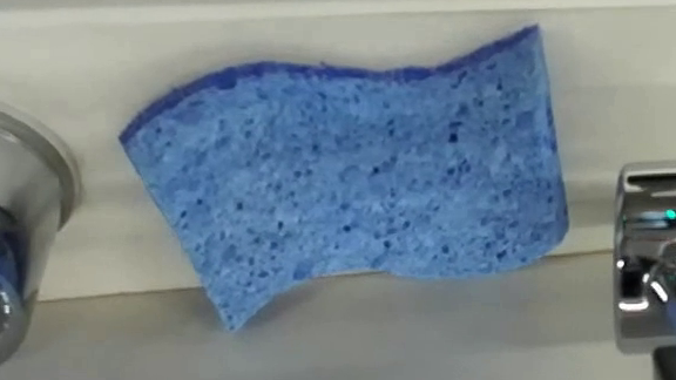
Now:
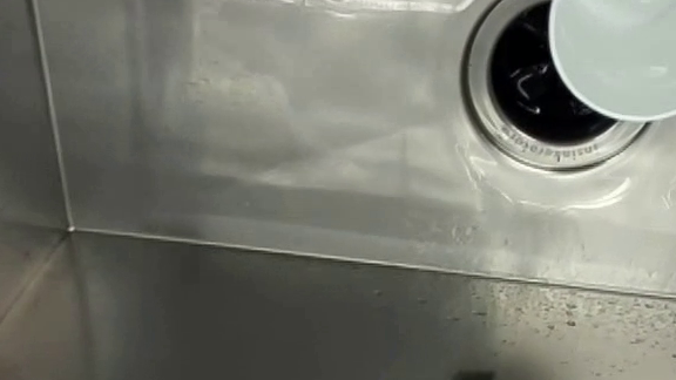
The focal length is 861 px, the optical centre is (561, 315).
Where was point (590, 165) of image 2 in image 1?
out of view
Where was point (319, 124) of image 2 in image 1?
out of view
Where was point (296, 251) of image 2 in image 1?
out of view
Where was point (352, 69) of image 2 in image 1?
out of view
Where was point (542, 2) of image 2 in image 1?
out of view
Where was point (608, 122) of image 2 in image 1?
out of view
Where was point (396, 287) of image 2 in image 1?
out of view
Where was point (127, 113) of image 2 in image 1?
out of view
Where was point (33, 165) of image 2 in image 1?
out of view
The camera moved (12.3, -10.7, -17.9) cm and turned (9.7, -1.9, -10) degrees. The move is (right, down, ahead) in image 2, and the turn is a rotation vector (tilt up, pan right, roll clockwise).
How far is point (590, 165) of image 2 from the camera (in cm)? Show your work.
Match in image 1: out of view, so can't triangulate
Depth by eye ~ 53.3 cm
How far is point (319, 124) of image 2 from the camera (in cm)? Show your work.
Match in image 1: out of view, so can't triangulate
Depth by eye ~ 50.4 cm
